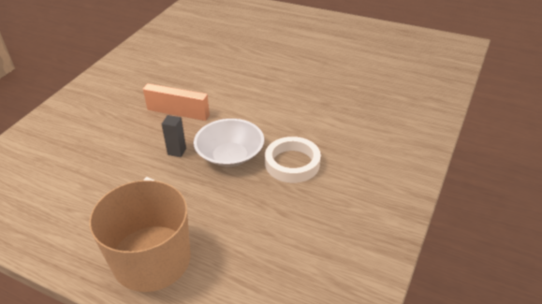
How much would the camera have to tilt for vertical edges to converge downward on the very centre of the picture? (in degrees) 49
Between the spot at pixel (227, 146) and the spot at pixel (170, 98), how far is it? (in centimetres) 16.6
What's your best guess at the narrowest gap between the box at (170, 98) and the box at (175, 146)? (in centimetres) 9.2
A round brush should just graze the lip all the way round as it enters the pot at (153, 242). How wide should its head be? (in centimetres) 13.5
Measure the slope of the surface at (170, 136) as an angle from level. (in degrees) 90
